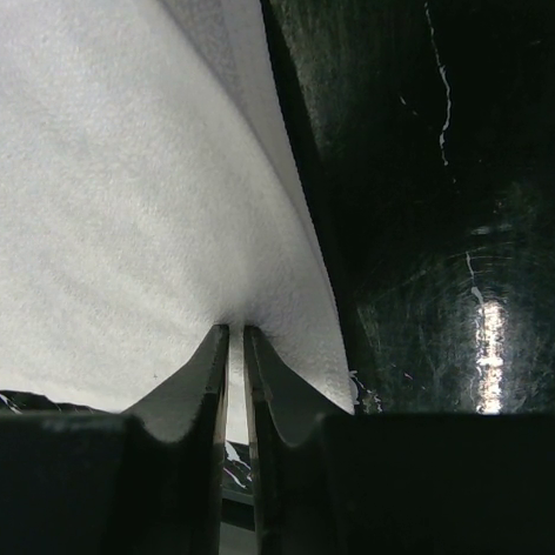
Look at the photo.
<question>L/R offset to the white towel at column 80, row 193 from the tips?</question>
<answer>left by 46 millimeters</answer>
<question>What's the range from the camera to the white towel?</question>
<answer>about 136 millimeters</answer>
